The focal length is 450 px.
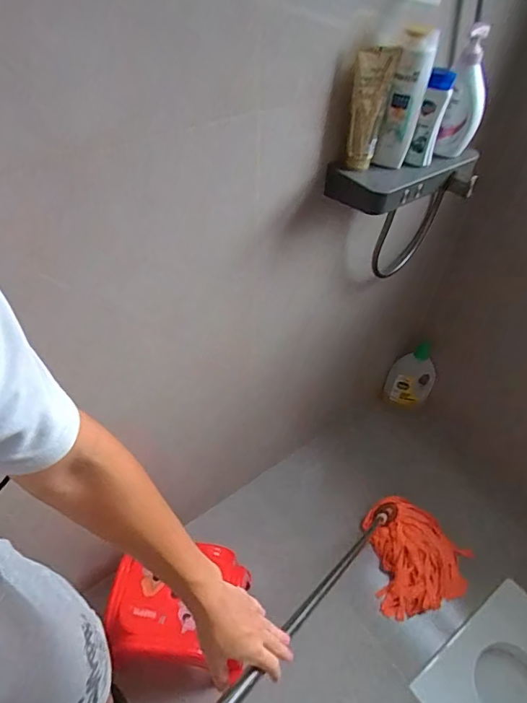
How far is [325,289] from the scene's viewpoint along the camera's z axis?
1189 millimetres

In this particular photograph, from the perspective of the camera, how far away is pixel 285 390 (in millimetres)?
1558

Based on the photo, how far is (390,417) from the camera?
5.822ft

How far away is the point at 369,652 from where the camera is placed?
125.6 centimetres

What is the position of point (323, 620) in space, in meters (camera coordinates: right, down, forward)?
(0.173, 0.781, 1.313)

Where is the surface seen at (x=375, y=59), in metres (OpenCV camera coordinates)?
(0.173, -0.450, 0.696)

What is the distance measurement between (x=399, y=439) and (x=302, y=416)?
0.442 meters

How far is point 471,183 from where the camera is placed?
88.3 centimetres

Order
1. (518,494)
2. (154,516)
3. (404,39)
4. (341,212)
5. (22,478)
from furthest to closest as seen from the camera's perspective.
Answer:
(518,494)
(341,212)
(404,39)
(154,516)
(22,478)

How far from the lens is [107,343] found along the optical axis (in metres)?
1.485

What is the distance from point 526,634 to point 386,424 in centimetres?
76.4

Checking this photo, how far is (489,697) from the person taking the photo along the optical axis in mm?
1314

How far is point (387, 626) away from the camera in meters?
1.291

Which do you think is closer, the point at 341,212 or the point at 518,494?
the point at 341,212

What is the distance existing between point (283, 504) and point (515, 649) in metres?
0.792

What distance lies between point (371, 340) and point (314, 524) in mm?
688

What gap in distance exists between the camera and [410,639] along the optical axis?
1.271 metres

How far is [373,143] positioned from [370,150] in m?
0.012

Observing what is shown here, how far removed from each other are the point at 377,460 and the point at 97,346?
1.144m

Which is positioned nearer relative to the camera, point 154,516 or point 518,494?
point 154,516

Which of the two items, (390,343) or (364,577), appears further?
(390,343)

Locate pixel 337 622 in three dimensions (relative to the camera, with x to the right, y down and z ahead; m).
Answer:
(0.214, 0.783, 1.305)

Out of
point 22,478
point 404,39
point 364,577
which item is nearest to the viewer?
point 22,478
